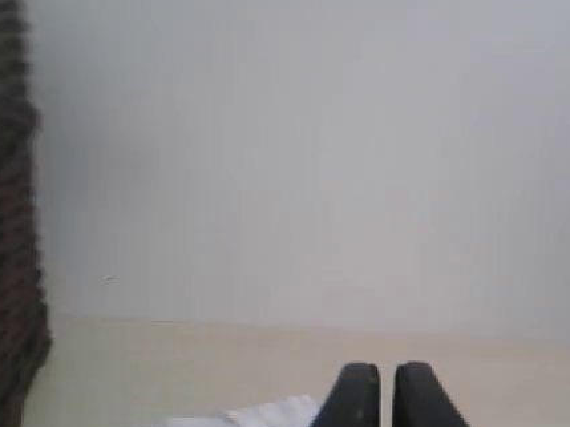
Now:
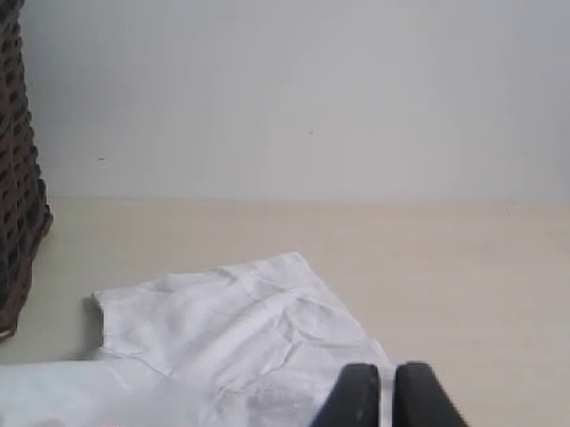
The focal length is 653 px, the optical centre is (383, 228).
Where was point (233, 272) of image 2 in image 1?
[238, 418]
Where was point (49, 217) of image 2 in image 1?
[49, 343]
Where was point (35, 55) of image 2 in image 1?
[52, 172]
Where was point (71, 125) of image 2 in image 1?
[82, 243]
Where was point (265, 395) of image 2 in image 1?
out of view
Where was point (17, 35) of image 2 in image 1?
[33, 166]
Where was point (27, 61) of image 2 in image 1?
[43, 178]
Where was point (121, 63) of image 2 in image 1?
[140, 182]
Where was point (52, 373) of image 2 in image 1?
out of view
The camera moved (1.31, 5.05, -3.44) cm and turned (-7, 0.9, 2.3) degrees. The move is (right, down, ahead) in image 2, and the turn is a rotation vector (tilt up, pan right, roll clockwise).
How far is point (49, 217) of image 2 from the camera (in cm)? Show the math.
Match in image 1: (49, 343)
Lens distortion: small
Corrected for the turn = (49, 343) rotated by (7, -0.9, -2.3) degrees = (44, 276)
Disparity in y = 276 − 217 = 59 px
Pixels from centre = 276 − 228 = 48 px
Depth = (focal length × move down − pixels from centre × move ahead) / disparity = (653 × 5.05 − 48 × (-3.44)) / 59 = (3297.65 − (-165.12)) / 59 = 3462.77 / 59 = 58.7 cm
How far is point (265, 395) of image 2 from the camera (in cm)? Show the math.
Match in image 1: out of view, so can't triangulate
Depth by eye ≈ 43.5 cm
